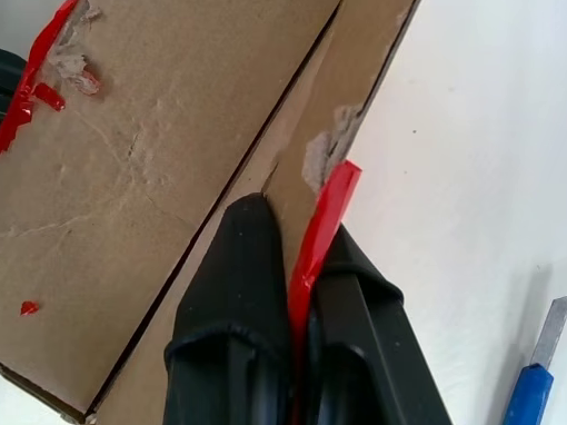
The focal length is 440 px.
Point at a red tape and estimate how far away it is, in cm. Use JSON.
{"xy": [335, 196], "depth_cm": 6.2}
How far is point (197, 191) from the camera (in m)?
0.117
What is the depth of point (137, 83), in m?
0.114
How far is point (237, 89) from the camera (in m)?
0.118
